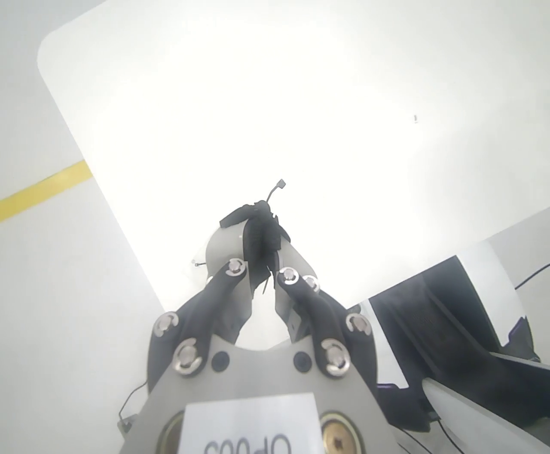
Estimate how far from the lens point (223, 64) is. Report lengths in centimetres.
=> Approximately 29.4 cm.
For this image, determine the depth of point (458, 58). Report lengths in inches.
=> Approximately 11.2 in.
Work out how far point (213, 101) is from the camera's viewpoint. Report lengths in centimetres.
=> Approximately 29.6 cm.
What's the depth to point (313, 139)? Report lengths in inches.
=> Approximately 11.5 in.
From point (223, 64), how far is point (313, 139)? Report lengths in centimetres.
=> Approximately 18.0 cm.
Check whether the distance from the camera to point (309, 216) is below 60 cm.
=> Yep.
